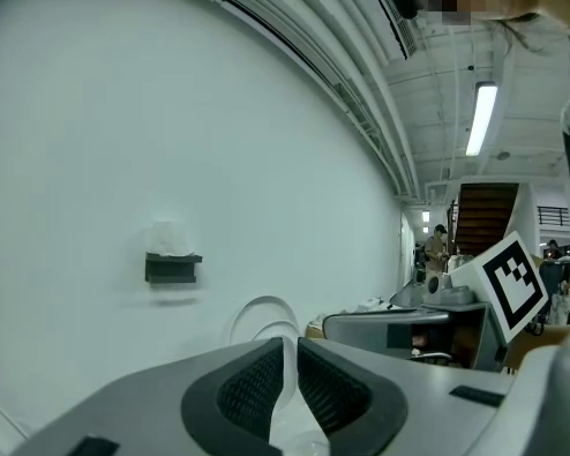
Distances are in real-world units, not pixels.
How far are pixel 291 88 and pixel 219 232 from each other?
1.11 metres

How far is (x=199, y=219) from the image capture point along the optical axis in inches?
24.54

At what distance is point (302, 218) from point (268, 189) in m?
0.31

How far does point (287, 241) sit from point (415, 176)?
9.241 feet

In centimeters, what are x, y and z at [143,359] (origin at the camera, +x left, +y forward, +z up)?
(49.5, 40.0, -43.5)

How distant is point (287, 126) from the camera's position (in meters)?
1.02

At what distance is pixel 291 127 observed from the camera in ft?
3.42

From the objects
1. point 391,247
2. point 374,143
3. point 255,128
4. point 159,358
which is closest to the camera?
point 159,358

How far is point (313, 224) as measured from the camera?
1.15 m

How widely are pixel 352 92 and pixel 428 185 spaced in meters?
2.61

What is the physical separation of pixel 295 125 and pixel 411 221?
500.8cm

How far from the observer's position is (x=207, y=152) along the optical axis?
2.146ft

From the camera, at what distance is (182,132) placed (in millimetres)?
580

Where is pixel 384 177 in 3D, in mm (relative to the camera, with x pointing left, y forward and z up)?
(-1745, 2812, 932)

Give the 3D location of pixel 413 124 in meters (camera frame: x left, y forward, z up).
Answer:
(-1.669, 1.850, 1.424)

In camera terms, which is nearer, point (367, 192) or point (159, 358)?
point (159, 358)

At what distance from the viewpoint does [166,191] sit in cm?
54.1

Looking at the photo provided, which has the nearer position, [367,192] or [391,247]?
[367,192]

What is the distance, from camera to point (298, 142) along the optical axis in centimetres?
108.2

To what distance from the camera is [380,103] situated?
145.9cm

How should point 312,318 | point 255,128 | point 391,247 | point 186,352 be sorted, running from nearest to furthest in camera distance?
point 186,352
point 255,128
point 312,318
point 391,247

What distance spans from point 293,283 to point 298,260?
0.14 metres

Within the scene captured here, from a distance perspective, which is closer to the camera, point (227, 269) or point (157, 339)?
point (157, 339)
